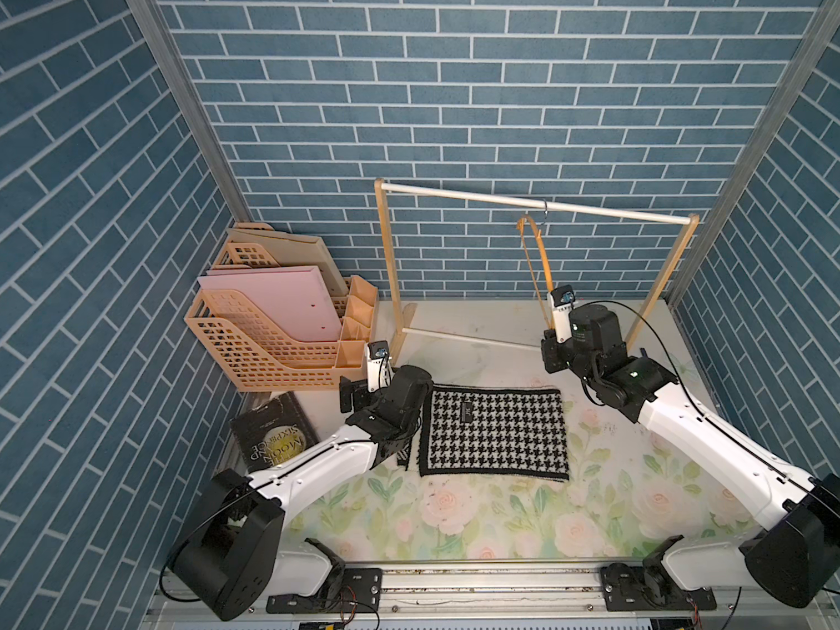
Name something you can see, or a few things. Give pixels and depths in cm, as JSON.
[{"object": "beige file folder", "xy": [291, 250], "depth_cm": 96.6}, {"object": "pink file folder", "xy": [294, 303], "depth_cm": 92.9}]
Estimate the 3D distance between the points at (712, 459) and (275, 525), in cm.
49.2
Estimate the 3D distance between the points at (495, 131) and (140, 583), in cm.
109.8
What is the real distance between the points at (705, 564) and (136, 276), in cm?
100.0
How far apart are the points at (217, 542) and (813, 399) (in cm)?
99.6
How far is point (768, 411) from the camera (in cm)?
89.1
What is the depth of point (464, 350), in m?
1.124
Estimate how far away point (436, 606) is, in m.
0.743
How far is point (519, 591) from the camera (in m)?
0.768
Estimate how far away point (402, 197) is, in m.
1.002
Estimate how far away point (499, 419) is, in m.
0.958
